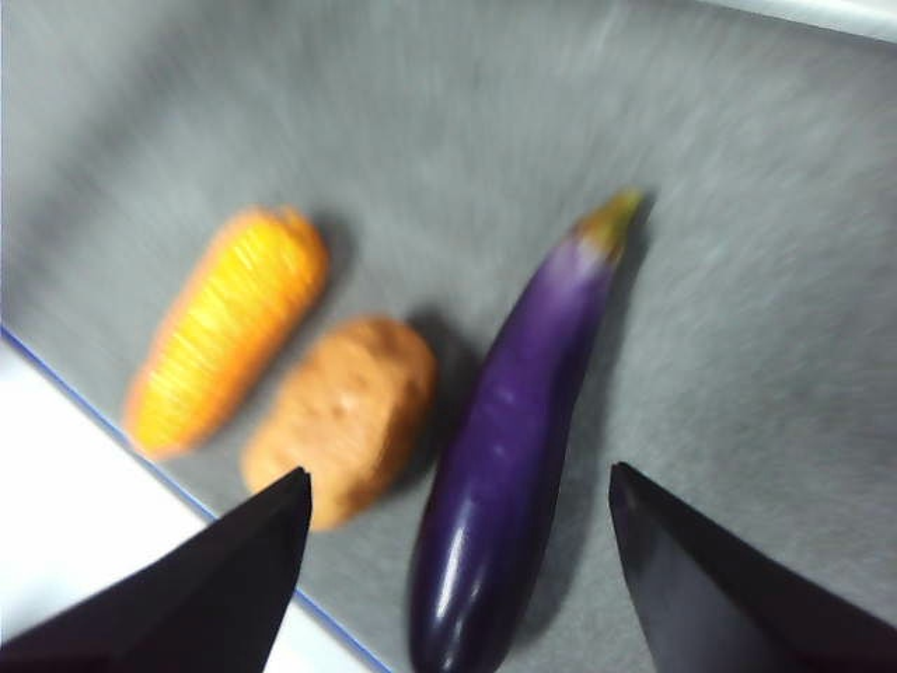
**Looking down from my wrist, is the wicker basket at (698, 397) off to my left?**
not in this picture

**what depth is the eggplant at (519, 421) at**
around 227 millimeters

